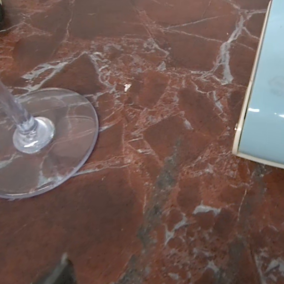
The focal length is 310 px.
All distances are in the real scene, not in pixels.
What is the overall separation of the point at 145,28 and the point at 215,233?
0.531 ft

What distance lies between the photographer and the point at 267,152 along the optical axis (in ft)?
0.500

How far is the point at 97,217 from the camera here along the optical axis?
7.18 inches

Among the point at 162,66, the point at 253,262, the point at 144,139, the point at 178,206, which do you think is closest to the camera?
the point at 253,262

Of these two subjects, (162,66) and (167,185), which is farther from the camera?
(162,66)

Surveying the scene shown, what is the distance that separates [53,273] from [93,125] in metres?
0.119

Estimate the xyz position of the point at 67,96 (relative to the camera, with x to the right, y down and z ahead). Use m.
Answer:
(-0.047, -0.030, 0.225)

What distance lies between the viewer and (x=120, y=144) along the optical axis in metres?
0.202

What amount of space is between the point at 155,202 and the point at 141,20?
0.486 ft

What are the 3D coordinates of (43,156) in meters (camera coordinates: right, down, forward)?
(-0.054, 0.006, 0.204)

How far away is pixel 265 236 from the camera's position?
0.159m

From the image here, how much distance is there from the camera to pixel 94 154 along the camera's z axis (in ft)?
0.661

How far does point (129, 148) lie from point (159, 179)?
0.090 feet

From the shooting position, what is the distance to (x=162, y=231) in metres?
0.172

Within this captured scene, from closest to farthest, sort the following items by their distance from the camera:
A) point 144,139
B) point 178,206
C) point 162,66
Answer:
point 178,206
point 144,139
point 162,66

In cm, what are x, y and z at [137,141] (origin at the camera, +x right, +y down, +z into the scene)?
(-0.1, -0.1, 20.1)

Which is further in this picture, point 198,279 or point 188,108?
point 188,108

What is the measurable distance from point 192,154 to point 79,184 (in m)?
0.065

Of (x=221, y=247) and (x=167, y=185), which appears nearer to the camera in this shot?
(x=221, y=247)

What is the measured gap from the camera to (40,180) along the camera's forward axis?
19.7 centimetres

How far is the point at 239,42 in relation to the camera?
0.231m

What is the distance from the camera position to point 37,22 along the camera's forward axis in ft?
0.889

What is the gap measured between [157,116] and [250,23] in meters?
0.115
